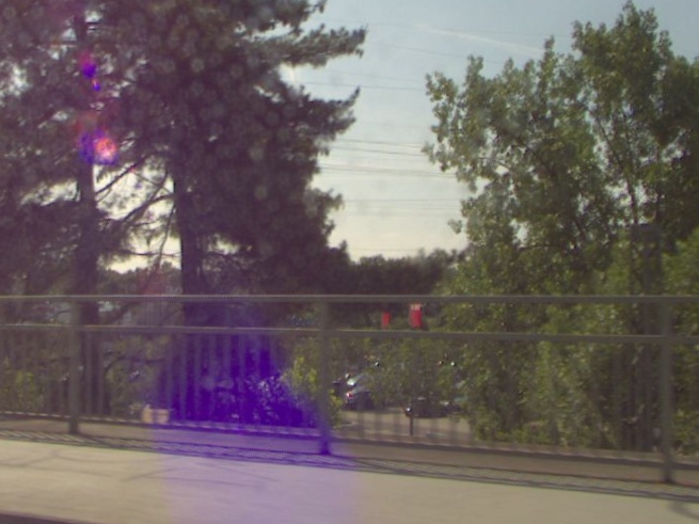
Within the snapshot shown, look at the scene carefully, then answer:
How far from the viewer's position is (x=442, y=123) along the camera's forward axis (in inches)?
1755

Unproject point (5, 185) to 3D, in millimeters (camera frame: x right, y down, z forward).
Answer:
(-5186, -1123, 15251)

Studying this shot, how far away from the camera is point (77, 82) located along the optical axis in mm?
16942

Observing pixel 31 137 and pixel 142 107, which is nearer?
pixel 31 137

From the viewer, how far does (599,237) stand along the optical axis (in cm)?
3798

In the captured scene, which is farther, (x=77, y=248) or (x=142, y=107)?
(x=142, y=107)

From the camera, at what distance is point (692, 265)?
22.2 meters

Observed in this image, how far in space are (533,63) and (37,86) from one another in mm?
31004

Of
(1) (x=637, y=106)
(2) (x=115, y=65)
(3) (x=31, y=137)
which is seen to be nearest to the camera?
(3) (x=31, y=137)

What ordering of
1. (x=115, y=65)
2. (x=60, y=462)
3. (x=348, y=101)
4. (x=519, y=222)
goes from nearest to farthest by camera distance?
(x=60, y=462) < (x=115, y=65) < (x=348, y=101) < (x=519, y=222)

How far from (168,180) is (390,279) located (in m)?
3.95

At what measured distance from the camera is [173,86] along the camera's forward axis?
54.6 feet

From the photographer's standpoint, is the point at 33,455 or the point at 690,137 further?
the point at 690,137

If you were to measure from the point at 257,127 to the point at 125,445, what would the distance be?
9.91 m

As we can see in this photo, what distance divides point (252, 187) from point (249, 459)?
8769mm

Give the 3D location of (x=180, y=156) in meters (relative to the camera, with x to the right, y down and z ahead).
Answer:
(-2.67, -1.60, 16.36)

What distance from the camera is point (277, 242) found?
1776 cm

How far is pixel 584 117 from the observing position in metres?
50.4

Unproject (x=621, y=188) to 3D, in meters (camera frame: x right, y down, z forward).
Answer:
(11.16, -2.96, 46.67)

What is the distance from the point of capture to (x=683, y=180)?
3969 cm

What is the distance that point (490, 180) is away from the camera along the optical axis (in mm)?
42608

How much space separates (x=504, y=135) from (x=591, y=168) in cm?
609

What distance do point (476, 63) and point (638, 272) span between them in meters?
21.7
